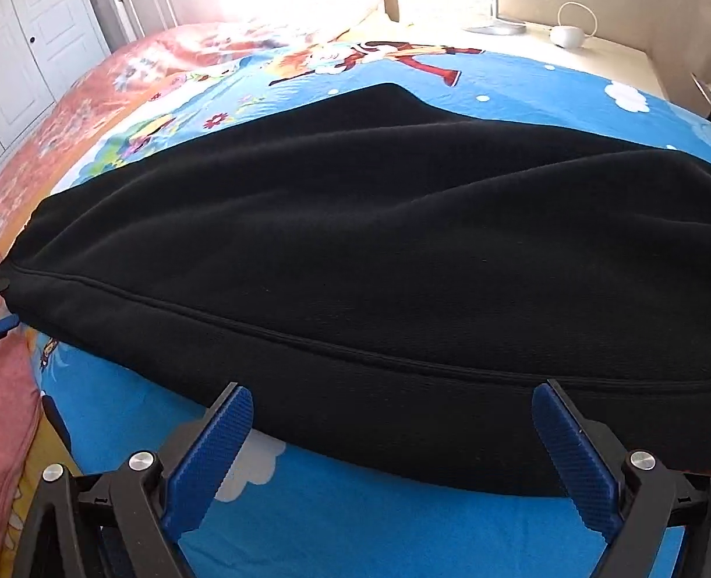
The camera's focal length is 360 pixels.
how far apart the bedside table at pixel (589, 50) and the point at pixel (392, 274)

66.2 centimeters

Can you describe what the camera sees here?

A large piece of black fabric, possibly a garment, is spread over a bright blue sheet with cartoon prints. Two gripper fingers with blue pads reach in from the bottom, and a pale tabletop with a white rounded object on it is visible at the back.

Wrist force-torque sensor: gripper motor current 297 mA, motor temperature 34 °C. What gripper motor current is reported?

297 mA

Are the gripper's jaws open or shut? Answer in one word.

Open

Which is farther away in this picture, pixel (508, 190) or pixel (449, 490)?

pixel (508, 190)

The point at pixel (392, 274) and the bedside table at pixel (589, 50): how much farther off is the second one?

26.7 centimeters

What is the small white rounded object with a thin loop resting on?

It is resting on the pale tabletop at the back.

